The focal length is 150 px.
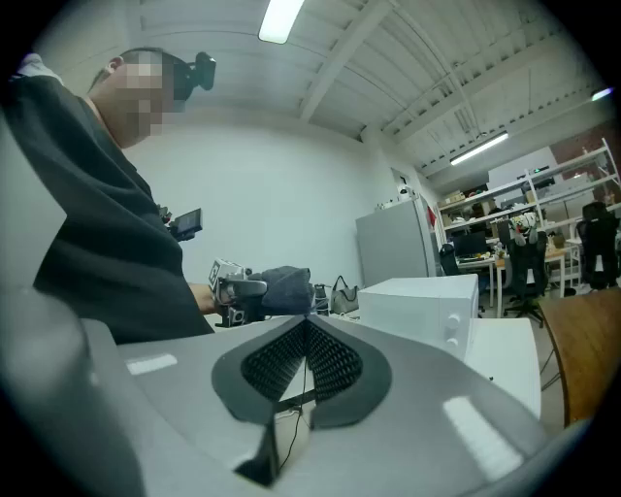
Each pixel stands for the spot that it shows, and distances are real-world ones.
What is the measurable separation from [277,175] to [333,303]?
3.684ft

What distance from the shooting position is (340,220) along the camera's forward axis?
1.32 meters

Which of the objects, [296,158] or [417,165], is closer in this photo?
[296,158]

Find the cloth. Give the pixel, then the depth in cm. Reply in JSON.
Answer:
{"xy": [279, 290], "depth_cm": 23.6}

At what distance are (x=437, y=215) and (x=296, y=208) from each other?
2970mm

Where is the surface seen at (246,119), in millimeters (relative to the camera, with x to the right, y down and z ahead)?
(-612, -1214, 1120)

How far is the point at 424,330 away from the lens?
36.6 cm

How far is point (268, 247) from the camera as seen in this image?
101.4 cm

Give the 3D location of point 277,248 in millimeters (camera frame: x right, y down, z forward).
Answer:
(-227, 29, 1041)

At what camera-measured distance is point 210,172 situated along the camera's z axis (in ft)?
3.02

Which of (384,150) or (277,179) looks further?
(384,150)

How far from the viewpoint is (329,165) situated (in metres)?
1.41

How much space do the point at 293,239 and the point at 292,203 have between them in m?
0.30

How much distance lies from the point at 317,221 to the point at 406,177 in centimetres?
146.9

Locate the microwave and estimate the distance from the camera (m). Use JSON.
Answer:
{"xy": [422, 306], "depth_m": 0.374}

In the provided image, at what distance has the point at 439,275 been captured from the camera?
2.631 feet

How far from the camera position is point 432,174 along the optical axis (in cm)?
272.4

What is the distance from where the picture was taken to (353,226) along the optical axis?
1.38 meters

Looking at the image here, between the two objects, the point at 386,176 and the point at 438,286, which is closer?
the point at 438,286
